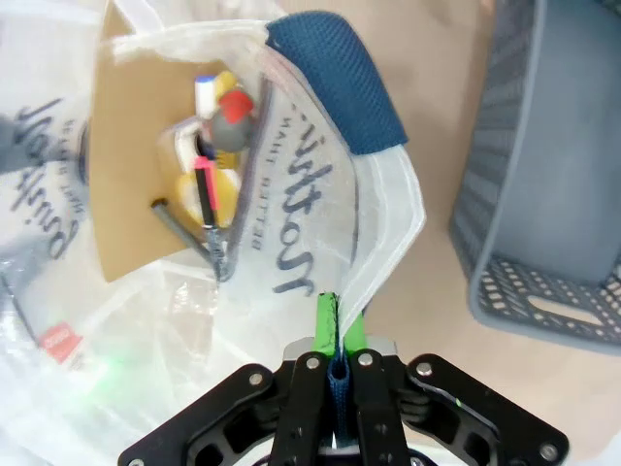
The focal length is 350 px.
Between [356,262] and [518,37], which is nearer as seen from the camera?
[356,262]

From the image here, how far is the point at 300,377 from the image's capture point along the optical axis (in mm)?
96

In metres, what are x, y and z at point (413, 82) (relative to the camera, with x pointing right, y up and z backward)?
(0.095, 0.141, -0.278)

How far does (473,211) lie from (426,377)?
17.4cm

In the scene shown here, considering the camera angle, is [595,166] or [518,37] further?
[595,166]

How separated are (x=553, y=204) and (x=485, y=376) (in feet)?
0.641

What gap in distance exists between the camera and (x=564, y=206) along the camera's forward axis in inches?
10.76

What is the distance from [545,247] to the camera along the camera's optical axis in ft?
0.945

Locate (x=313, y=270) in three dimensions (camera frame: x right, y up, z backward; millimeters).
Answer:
(3, -10, -137)

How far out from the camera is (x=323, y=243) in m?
0.133

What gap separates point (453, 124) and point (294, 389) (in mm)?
272

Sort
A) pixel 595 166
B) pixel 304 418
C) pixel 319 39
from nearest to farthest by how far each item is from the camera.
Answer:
pixel 304 418 < pixel 319 39 < pixel 595 166

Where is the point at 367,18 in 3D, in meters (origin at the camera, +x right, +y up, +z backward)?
(0.056, 0.201, -0.270)

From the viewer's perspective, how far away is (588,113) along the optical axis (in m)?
0.242

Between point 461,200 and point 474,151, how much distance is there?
0.139ft

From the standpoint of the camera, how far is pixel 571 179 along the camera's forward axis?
26.4cm

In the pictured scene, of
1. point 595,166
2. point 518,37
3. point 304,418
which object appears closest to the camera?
point 304,418

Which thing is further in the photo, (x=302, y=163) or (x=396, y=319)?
(x=396, y=319)

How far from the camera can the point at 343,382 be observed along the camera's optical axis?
0.336ft

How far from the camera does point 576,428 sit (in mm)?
320

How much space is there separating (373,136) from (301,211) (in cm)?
4.0

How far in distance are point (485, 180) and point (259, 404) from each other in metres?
0.204

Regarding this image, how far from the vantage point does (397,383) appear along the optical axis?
0.096 meters
